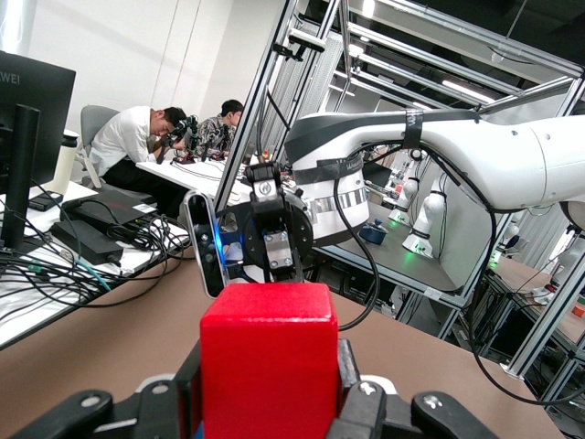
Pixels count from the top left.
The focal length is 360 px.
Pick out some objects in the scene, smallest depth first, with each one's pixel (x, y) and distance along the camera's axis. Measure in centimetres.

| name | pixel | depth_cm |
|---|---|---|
| black computer monitor | [46, 88] | 87.0 |
| black power adapter | [96, 248] | 89.6 |
| white tumbler | [64, 166] | 115.8 |
| gray office chair | [92, 117] | 255.7 |

